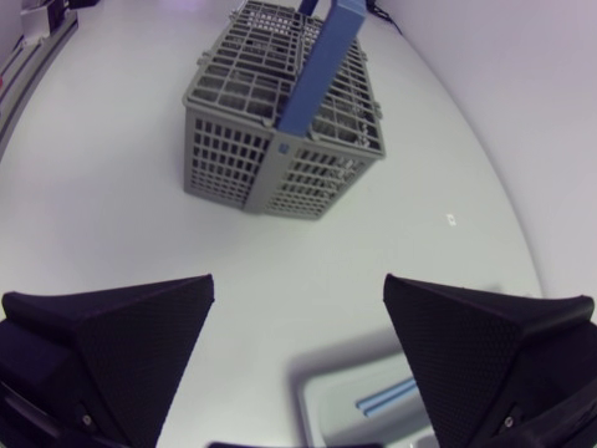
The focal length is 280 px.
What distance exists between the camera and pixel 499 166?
0.530 m

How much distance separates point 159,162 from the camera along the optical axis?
10.33 inches

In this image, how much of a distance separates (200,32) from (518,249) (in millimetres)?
717

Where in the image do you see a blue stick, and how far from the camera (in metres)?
[388, 397], 0.233 metres

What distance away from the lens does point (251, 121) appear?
6.80 inches

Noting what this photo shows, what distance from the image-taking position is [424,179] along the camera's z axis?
0.401 m

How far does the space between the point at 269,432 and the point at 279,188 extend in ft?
0.690

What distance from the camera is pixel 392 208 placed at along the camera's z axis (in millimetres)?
348

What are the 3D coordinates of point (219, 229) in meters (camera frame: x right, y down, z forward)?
(-0.073, 0.006, 0.256)

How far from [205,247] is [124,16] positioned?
0.493 m

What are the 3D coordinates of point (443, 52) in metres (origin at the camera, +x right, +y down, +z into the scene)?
(0.413, -0.482, 0.619)

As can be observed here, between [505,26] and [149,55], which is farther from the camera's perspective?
[505,26]

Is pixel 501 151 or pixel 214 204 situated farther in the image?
pixel 501 151

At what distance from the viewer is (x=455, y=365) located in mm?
58

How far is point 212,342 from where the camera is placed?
211 mm

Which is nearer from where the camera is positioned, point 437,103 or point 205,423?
point 205,423

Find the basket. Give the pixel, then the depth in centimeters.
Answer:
(282, 125), 16.9 centimeters

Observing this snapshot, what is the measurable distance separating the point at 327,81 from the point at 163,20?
460 millimetres

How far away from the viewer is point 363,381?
235 mm
